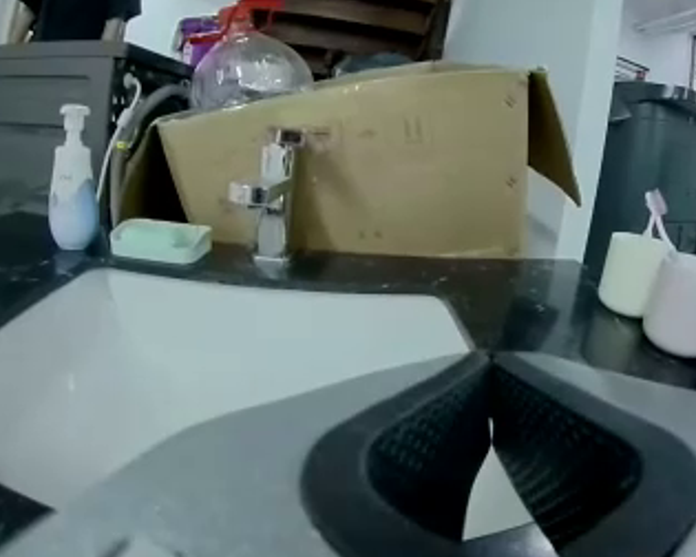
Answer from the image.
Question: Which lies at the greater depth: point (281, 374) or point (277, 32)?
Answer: point (277, 32)

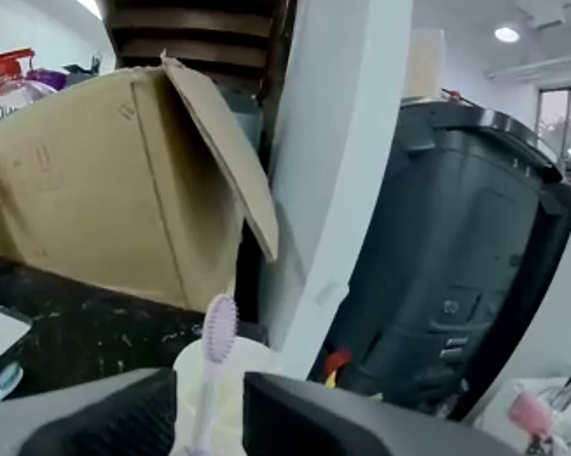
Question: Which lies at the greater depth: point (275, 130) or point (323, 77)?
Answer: point (275, 130)

